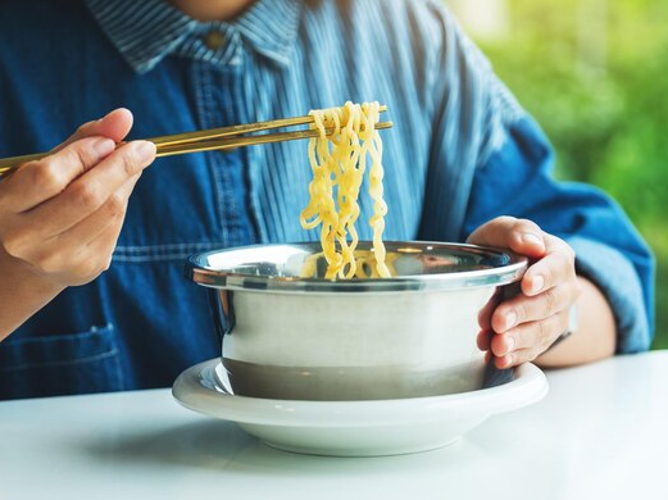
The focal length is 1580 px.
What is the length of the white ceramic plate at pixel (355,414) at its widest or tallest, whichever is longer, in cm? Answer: Roughly 17.9 cm at its longest.
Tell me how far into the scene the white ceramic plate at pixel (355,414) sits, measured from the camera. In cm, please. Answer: It's about 75.8 cm away.
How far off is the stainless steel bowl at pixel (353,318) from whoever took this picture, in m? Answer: Looks like 0.771 m.
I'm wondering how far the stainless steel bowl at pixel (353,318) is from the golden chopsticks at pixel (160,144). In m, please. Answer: ~0.148 m
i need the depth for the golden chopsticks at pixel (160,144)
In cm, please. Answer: I'd estimate 83.7 cm.
